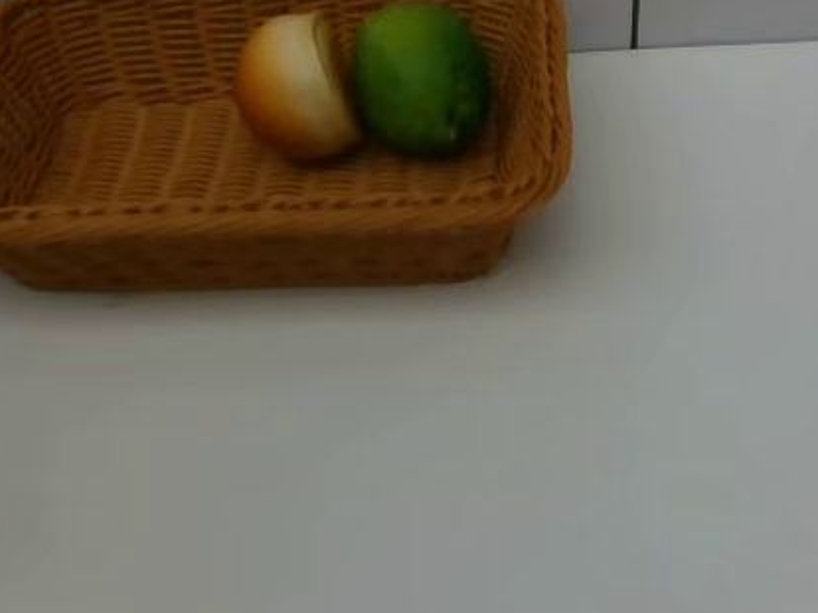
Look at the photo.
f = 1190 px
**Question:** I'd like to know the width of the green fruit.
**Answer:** 61 millimetres

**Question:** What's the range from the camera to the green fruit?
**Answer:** 522 millimetres

